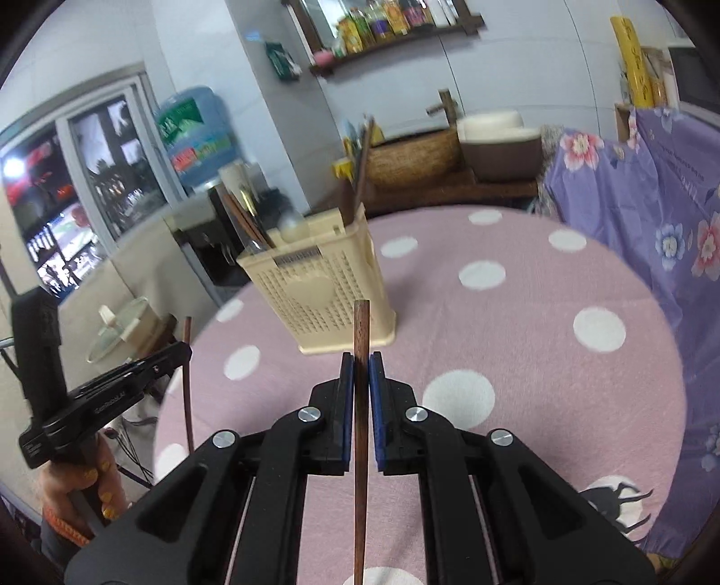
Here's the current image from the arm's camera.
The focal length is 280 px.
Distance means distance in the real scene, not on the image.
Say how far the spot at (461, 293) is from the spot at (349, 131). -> around 41.8 inches
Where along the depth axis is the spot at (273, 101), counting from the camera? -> around 31.9 inches
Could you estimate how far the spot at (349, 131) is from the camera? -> around 43.7 inches
